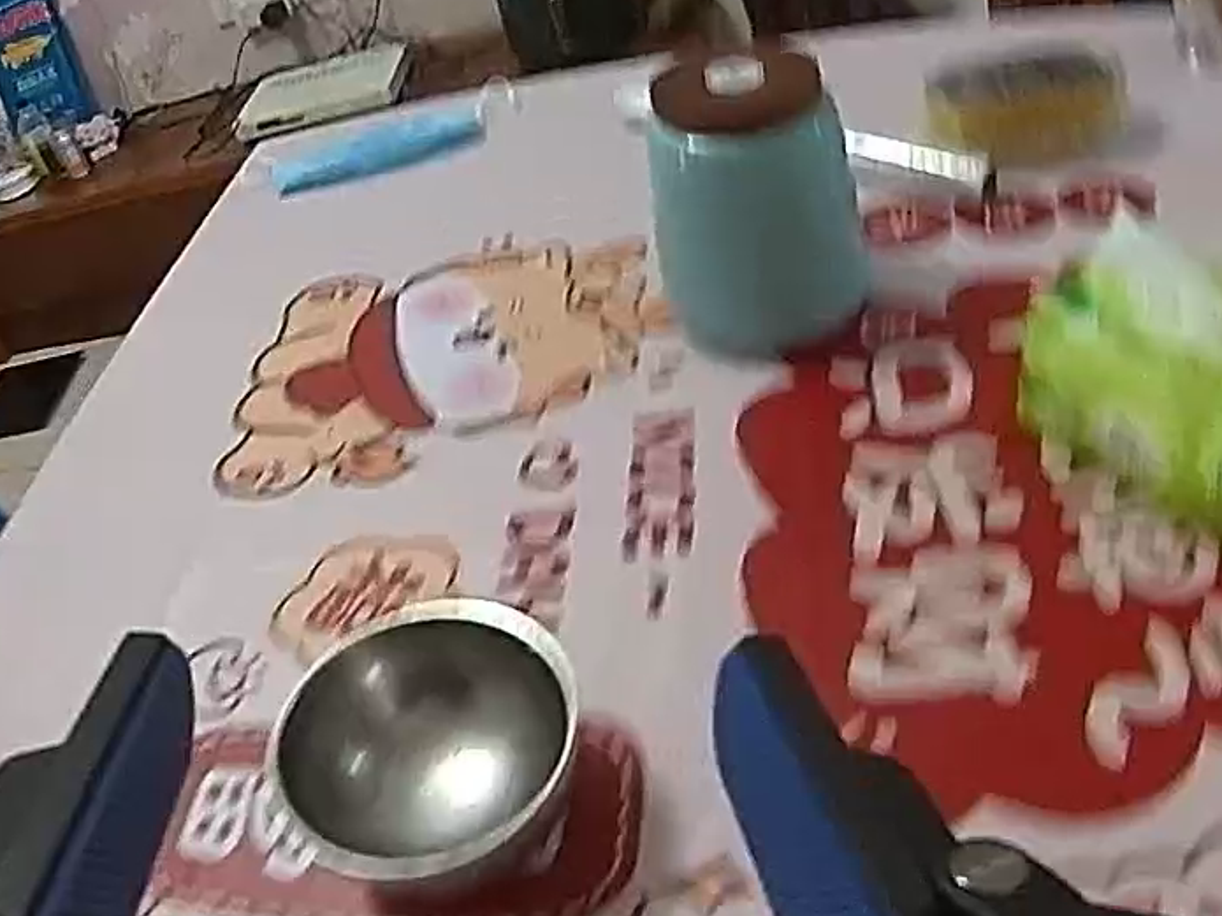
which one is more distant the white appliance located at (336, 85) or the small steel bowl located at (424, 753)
the white appliance
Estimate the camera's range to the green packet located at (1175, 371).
36 centimeters
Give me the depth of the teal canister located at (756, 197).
48 centimeters
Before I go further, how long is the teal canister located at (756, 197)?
15 centimeters
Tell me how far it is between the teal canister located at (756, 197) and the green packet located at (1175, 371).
21 centimeters
